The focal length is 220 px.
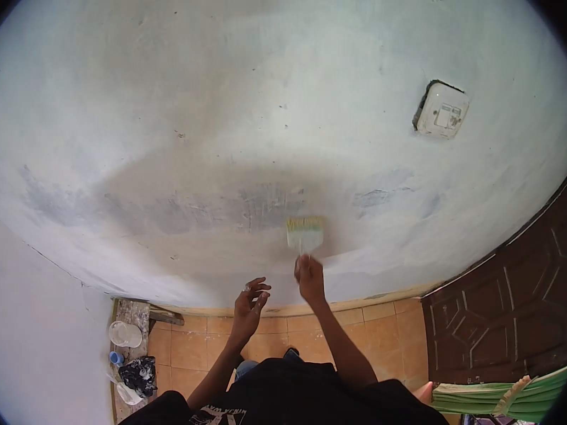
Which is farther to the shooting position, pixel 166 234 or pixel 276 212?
pixel 166 234

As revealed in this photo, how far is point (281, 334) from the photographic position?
4.429 ft

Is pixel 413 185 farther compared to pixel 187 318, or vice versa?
pixel 187 318

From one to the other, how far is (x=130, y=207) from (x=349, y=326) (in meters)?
1.577

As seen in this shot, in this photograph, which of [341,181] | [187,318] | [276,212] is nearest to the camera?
[341,181]

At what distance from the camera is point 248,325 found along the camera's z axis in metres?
0.407

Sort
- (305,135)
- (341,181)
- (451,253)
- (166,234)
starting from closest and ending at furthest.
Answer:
(305,135) < (341,181) < (166,234) < (451,253)

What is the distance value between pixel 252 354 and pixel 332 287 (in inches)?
33.21

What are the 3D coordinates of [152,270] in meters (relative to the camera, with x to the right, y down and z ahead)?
(-0.443, 0.193, 0.623)

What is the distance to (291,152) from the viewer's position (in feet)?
0.915

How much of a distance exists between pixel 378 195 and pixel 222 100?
0.974 ft

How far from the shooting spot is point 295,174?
1.030 ft

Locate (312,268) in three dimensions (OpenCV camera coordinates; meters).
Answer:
(0.064, 0.121, 0.458)

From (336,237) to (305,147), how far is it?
0.884 feet

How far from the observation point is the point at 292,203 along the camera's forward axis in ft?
1.207

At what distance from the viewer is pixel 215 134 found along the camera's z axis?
0.245m

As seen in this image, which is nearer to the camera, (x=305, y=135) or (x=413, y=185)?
(x=305, y=135)

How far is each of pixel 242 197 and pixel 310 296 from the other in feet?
0.851

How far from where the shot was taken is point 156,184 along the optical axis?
0.993 feet

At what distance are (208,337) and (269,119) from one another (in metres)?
1.566

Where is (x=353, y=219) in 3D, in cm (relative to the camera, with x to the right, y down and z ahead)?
(14.2, 1.3, 42.4)

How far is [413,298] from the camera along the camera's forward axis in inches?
59.70

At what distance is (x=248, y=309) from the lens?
0.431 meters
